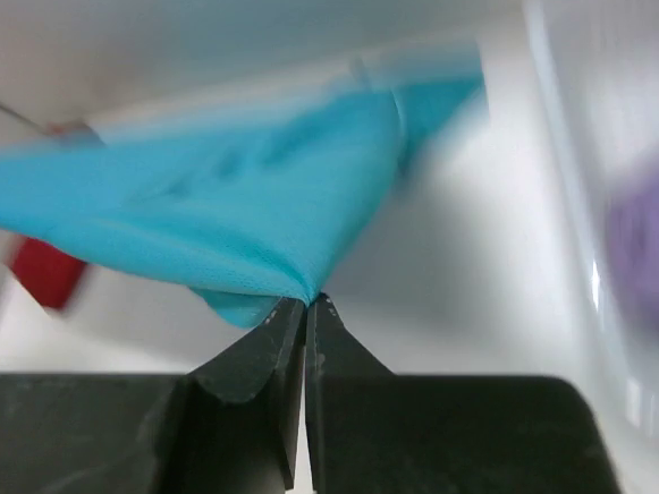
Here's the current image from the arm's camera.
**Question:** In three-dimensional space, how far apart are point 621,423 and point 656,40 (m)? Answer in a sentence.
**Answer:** The real-world distance between point 621,423 and point 656,40 is approximately 0.332 meters.

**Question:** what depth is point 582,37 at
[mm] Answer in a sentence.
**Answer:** The estimated depth of point 582,37 from the camera is 454 millimeters.

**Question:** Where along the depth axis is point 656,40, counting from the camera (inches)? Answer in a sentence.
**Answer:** Seen from the camera, point 656,40 lies at a depth of 15.5 inches.

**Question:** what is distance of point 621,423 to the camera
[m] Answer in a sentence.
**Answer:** From the lens, point 621,423 is about 0.354 meters away.

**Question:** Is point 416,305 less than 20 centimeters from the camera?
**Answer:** no

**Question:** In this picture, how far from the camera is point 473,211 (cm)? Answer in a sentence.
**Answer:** From the viewpoint of this photo, point 473,211 is 47.0 centimeters away.

